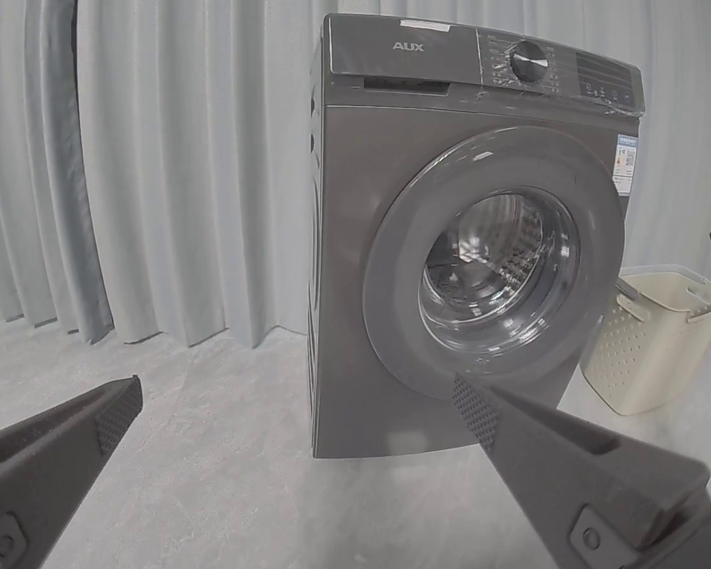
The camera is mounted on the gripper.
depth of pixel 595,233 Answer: 20.4 inches.
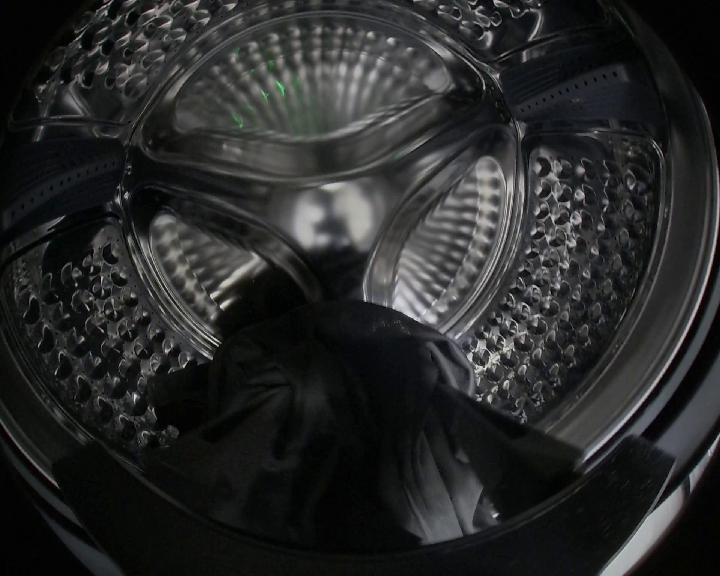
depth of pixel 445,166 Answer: 6.5 inches.
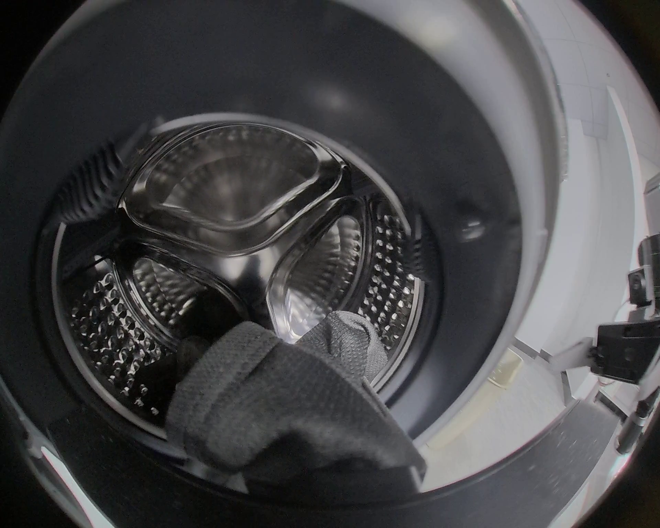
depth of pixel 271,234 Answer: 11.0 inches.
